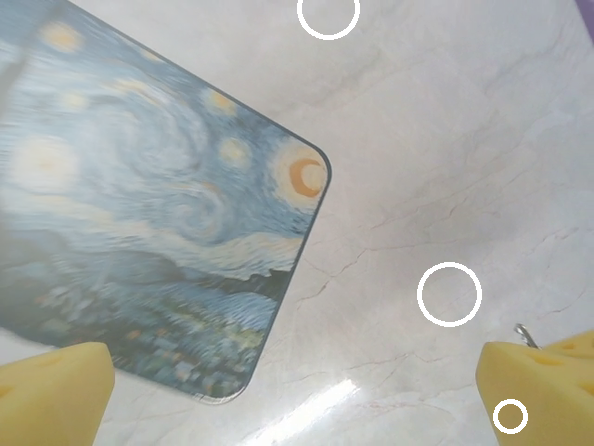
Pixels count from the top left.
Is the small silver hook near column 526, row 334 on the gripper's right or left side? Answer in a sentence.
To center on the small silver hook near column 526, row 334, the arm must translate right.
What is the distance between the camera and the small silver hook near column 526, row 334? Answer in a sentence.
The z-distance from the camera to the small silver hook near column 526, row 334 is 31.9 centimetres.
